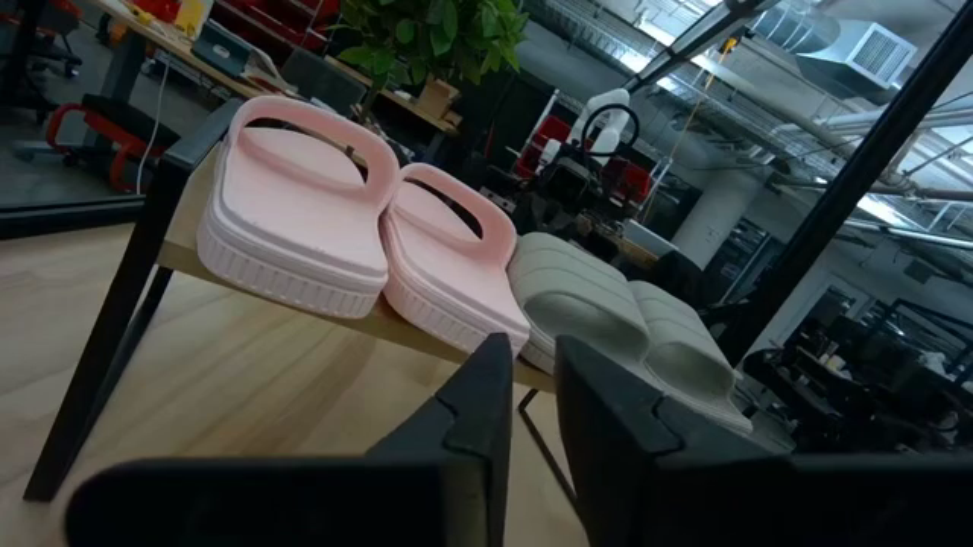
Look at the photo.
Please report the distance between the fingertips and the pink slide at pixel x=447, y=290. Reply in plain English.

The gap from the gripper tips to the pink slide at pixel x=447, y=290 is around 6.0 inches.

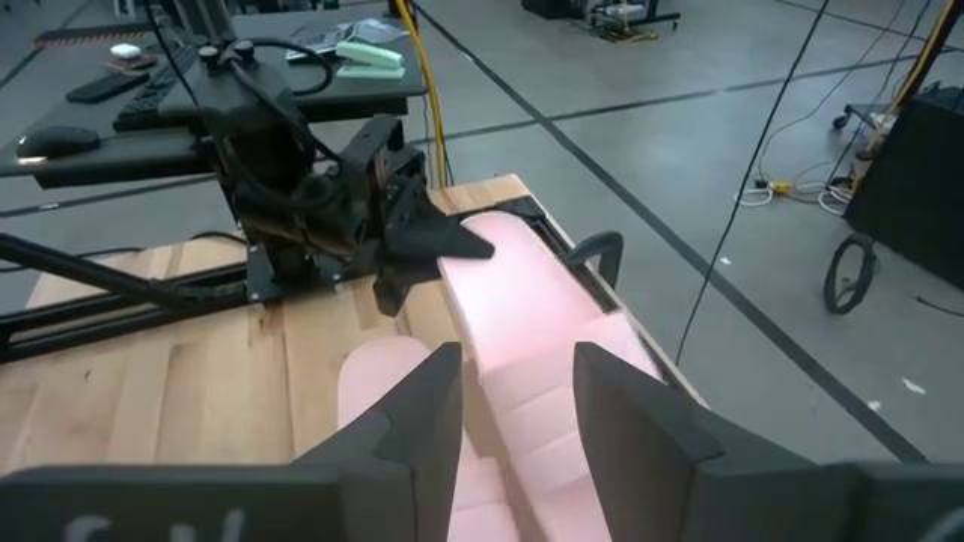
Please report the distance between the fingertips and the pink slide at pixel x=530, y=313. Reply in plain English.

The gap from the gripper tips to the pink slide at pixel x=530, y=313 is around 8.0 inches.

